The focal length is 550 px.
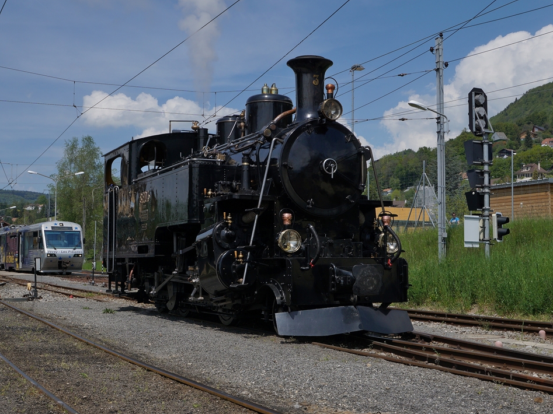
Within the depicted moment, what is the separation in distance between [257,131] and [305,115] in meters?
1.27

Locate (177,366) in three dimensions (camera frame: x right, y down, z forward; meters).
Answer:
(-1.17, 1.88, 6.45)

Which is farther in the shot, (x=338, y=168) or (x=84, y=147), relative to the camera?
(x=84, y=147)

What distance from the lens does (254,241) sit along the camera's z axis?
8172 millimetres

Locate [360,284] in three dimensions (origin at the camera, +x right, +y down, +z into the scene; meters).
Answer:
(1.14, 1.06, 7.58)

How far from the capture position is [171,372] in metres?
5.86

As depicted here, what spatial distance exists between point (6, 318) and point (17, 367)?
5.37 meters

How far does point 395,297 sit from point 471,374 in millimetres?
2521

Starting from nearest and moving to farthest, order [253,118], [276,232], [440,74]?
[276,232] → [253,118] → [440,74]

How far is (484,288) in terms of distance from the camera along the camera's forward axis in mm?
11146

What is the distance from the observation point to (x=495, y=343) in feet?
25.4

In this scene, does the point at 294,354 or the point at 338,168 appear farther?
the point at 338,168

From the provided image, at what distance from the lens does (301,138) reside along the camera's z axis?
818 centimetres

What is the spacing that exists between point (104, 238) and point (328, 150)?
22.6 ft

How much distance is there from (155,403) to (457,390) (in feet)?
9.06

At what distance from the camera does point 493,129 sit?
11968 mm

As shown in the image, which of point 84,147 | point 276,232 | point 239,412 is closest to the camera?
point 239,412

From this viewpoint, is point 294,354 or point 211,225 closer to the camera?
point 294,354

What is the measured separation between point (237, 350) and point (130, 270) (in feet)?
18.7

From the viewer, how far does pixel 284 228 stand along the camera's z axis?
313 inches

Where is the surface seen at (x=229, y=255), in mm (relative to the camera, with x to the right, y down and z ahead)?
(-679, 689, 7870)

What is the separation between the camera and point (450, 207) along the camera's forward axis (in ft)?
168

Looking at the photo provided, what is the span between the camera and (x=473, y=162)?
36.8 ft
